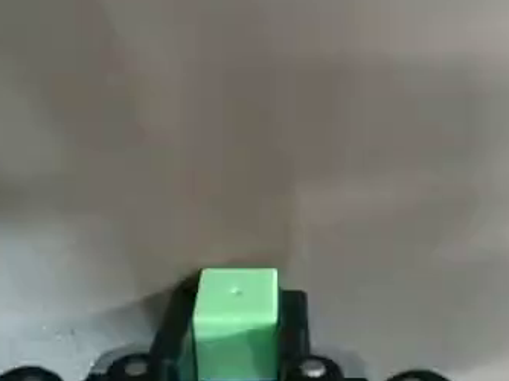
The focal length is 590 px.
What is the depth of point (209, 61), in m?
0.13
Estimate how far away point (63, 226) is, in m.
0.14
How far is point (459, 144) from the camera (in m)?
0.15
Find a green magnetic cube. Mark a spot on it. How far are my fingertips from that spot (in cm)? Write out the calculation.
Where the fingertips would meet: pixel (242, 322), depth ≈ 15.6 cm
Green magnetic cube: pixel (235, 311), depth ≈ 13.5 cm
Forward = object depth - fingertip depth = 13.5 - 15.6 = -2.1 cm
Right of the fingertips ≈ -0.1 cm
Down from the fingertips ≈ -0.9 cm
Distance = sqrt(forward^2 + right^2 + down^2) = sqrt((-2.1)^2 + (-0.1)^2 + (-0.9)^2) = 2.3 cm
